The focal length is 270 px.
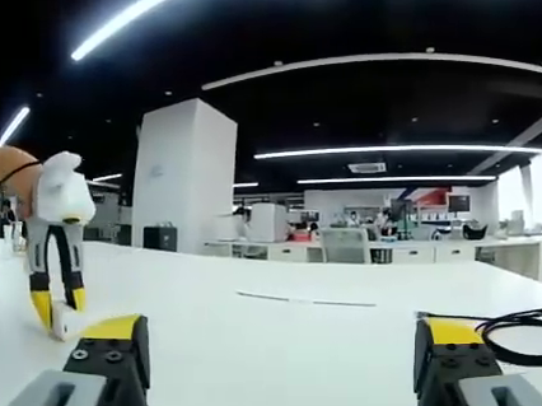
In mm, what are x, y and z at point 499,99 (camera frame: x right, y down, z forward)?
(3265, -1513, 2606)

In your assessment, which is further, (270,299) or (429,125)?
(429,125)

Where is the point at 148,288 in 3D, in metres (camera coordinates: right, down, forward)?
(-0.284, 0.194, 0.551)

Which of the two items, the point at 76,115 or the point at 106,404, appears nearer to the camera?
the point at 106,404

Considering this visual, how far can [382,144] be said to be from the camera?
4675 millimetres

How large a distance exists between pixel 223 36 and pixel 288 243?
7.434ft

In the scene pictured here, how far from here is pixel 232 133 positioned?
4.090 meters

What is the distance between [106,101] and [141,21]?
175.2 centimetres

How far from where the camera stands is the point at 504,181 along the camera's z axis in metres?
4.312

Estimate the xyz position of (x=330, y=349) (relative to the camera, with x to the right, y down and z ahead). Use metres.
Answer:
(0.069, 0.174, 0.280)

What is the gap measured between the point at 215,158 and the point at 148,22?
2085 mm

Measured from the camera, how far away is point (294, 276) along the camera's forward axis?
2.693ft

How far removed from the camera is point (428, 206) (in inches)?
199.09

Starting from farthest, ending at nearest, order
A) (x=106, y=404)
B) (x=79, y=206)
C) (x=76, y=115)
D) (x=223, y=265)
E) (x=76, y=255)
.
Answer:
(x=76, y=115)
(x=223, y=265)
(x=76, y=255)
(x=79, y=206)
(x=106, y=404)

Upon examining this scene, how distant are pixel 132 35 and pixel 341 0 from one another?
80.40 inches

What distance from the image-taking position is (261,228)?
2.772 metres

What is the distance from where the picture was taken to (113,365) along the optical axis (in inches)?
2.52

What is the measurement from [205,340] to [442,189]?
6.024m

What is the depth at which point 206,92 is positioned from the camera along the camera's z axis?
3360 millimetres

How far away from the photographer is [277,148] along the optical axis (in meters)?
5.285

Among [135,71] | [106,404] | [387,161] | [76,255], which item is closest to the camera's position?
[106,404]

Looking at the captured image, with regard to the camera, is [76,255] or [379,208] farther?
[379,208]

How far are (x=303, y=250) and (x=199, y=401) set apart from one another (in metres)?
2.426
